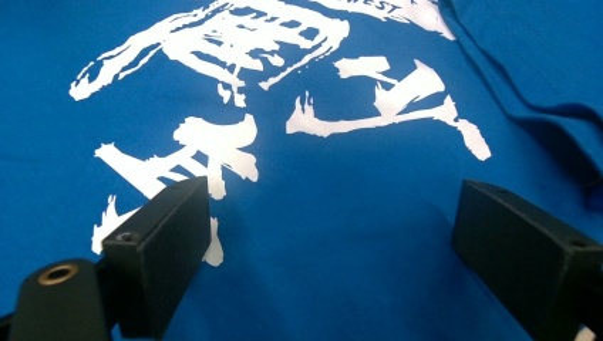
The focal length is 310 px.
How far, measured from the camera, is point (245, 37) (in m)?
0.138

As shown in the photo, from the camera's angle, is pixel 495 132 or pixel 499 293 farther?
pixel 495 132

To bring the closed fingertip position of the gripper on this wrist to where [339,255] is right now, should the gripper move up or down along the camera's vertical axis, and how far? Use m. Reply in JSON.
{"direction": "down", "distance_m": 0.020}

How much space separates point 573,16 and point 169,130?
186mm

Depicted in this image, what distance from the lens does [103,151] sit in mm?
113

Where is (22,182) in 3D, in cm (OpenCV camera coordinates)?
(-9.8, 0.4, 10.7)

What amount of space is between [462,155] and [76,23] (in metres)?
0.177

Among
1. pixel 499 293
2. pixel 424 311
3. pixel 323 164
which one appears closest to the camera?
pixel 499 293

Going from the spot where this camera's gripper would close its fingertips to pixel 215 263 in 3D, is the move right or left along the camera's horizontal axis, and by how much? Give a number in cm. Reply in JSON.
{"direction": "left", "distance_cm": 3.5}

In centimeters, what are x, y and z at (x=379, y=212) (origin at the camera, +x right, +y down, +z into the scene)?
(2.6, 1.4, 10.2)

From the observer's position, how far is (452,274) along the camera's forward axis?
0.094 metres

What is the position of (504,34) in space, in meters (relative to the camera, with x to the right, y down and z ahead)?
(0.091, -0.061, 0.138)

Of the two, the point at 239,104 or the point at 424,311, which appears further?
the point at 239,104

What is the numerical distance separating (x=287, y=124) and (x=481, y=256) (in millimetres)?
76

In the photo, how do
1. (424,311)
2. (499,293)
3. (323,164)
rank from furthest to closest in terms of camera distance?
1. (323,164)
2. (424,311)
3. (499,293)

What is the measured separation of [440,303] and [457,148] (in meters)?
0.055

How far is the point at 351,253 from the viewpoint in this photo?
0.097m

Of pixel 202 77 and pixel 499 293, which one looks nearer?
pixel 499 293

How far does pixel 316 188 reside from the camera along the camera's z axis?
10.6 centimetres

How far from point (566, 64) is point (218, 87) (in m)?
0.146

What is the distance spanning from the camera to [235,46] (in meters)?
0.136

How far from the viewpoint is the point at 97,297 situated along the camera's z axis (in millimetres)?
49

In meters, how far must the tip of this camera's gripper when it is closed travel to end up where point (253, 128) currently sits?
0.035

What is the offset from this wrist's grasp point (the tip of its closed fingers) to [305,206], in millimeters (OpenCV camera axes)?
(-8, 6, -9)

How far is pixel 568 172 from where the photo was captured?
10.8 centimetres

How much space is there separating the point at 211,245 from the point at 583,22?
18.7 cm

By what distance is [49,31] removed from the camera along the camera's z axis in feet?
0.457
